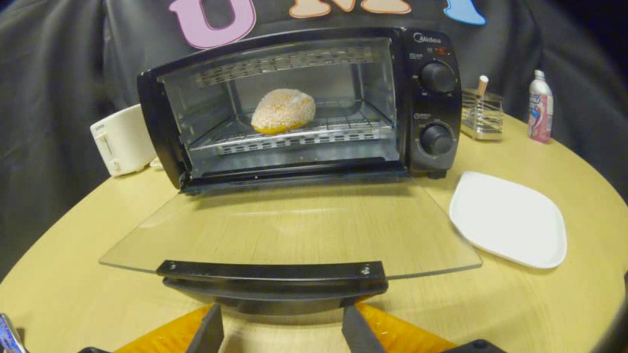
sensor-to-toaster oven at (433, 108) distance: 0.225 m
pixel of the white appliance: (121, 140)
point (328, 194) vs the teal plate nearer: not in this picture
